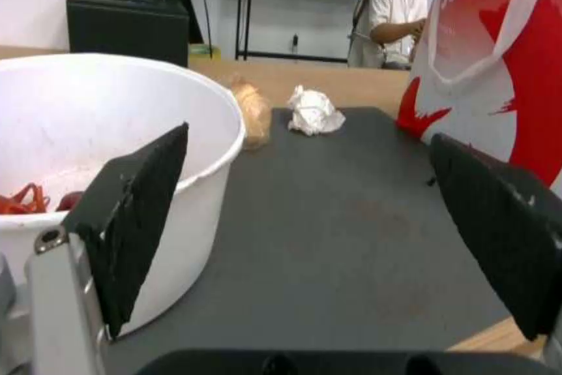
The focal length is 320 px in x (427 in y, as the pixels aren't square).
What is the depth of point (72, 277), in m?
0.066
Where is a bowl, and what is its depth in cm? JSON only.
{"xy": [102, 104], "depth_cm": 32.2}
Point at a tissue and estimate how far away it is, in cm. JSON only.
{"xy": [314, 110], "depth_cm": 50.4}
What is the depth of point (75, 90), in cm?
31.0
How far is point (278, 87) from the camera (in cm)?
66.3
